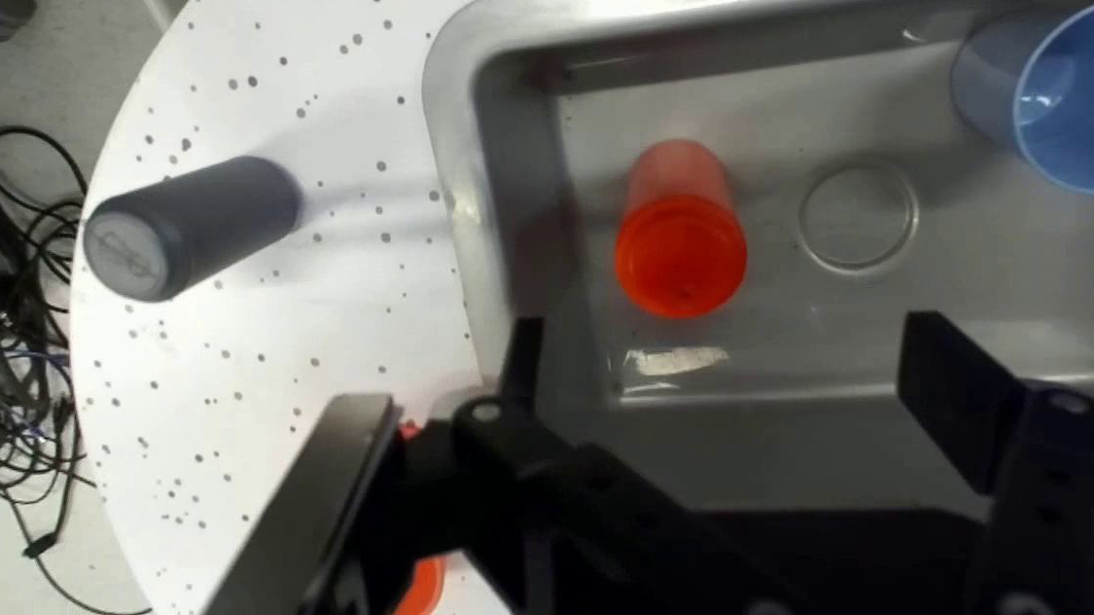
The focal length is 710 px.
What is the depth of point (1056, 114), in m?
0.205
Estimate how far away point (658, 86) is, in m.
0.251
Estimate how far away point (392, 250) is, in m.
0.220
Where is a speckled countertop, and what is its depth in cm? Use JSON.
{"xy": [365, 334], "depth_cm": 23.3}
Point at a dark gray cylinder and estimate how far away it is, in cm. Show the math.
Position in the image: (195, 226)
Edges: (90, 265), (300, 193)
Size in pixels = √((300 - 90)² + (265 - 193)²) = 222 px
Physical size ≈ 5.8 cm
Depth = focal length · physical size / size in pixels = 710 · 5.8 / 222 = 18.5 cm
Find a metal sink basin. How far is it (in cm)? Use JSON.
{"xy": [658, 6], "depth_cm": 18.0}
